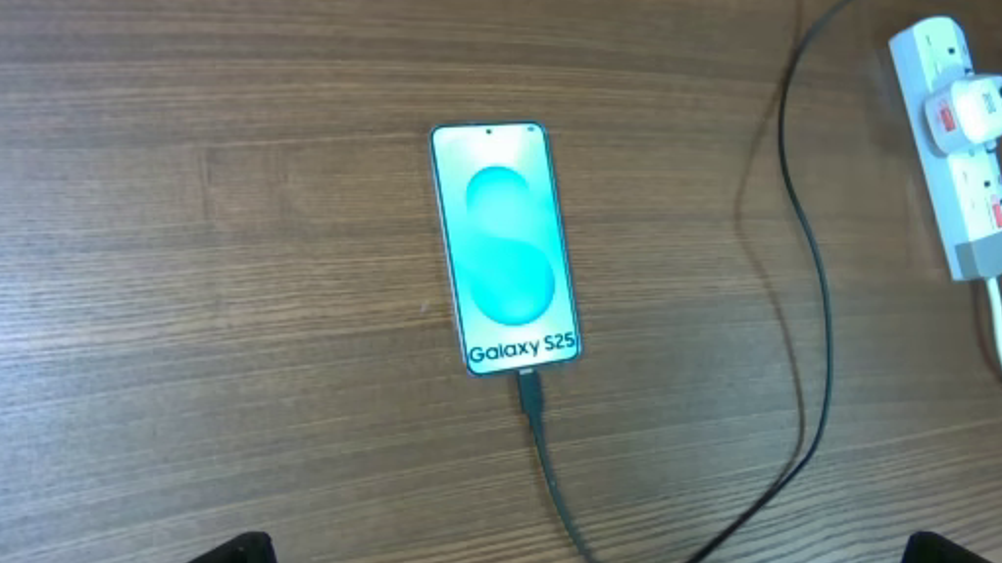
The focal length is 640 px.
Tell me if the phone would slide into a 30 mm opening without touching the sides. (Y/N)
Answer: N
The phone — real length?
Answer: roughly 144 mm
